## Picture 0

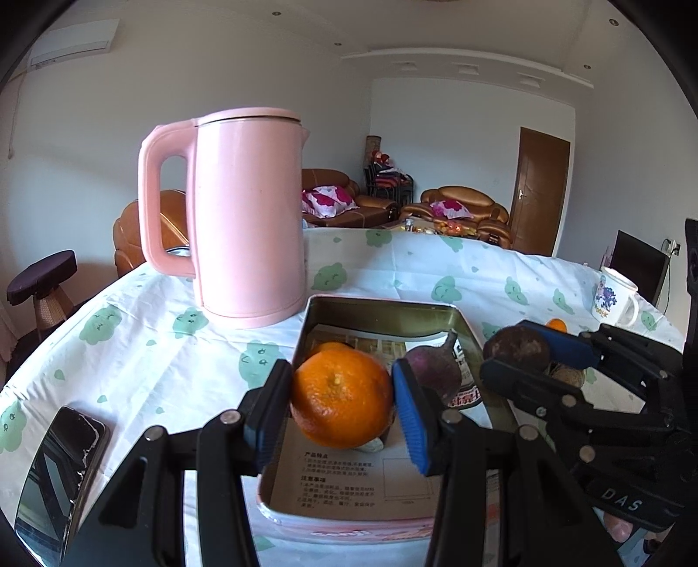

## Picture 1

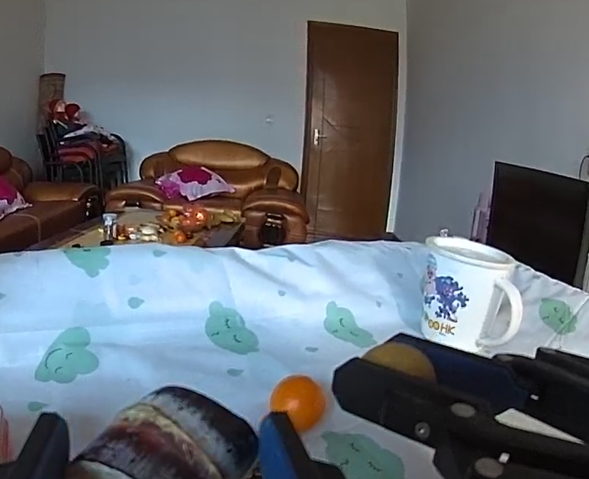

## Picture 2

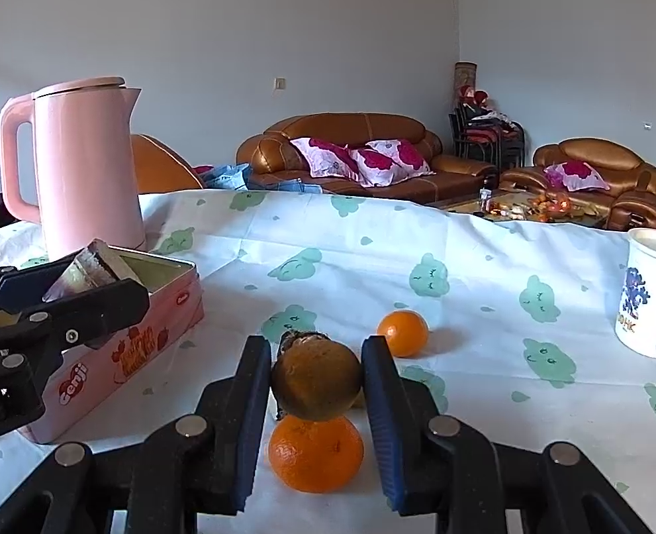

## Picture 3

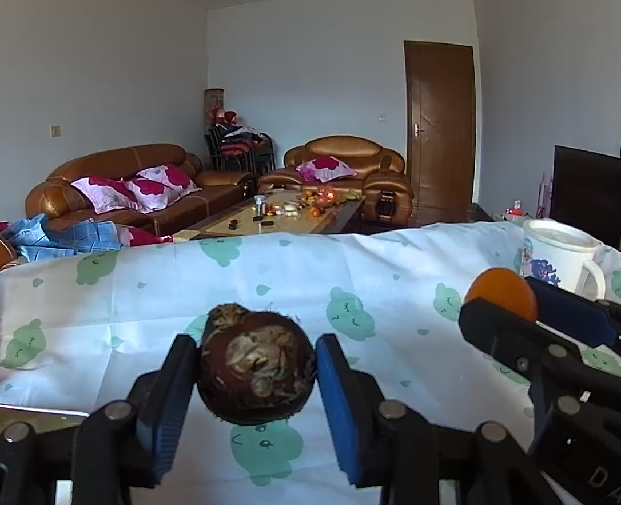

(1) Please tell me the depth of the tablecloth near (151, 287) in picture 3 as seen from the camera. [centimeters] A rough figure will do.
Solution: Around 31cm.
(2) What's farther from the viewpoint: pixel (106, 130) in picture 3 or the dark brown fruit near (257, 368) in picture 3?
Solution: Pixel (106, 130) in picture 3, by depth.
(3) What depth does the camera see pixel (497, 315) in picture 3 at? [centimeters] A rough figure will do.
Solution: Roughly 12cm from the viewpoint.
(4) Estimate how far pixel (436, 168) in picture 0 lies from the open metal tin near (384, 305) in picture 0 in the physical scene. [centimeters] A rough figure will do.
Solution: Close to 439cm.
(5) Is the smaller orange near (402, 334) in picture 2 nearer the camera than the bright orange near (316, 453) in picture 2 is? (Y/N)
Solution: N
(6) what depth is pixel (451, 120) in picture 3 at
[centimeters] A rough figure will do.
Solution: Depth: 383cm.
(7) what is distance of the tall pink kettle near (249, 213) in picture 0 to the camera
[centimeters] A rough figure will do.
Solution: Roughly 24cm from the viewpoint.
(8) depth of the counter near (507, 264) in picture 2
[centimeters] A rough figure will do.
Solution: 41cm or so.
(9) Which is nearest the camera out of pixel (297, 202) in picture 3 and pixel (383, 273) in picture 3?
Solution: That would be pixel (383, 273) in picture 3.
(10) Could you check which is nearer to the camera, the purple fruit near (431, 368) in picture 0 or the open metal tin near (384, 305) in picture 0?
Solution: Closer: the purple fruit
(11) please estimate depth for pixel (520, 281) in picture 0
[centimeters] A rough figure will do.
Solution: About 41cm.
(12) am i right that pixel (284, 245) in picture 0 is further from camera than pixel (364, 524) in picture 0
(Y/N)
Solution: Y
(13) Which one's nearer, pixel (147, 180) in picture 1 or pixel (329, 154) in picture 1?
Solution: It's pixel (147, 180) in picture 1.
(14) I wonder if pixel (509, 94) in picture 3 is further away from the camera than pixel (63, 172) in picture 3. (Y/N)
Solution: Y
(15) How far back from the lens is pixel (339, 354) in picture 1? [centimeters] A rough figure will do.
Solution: Maybe 41cm.
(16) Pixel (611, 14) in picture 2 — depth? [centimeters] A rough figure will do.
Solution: Looks like 275cm.
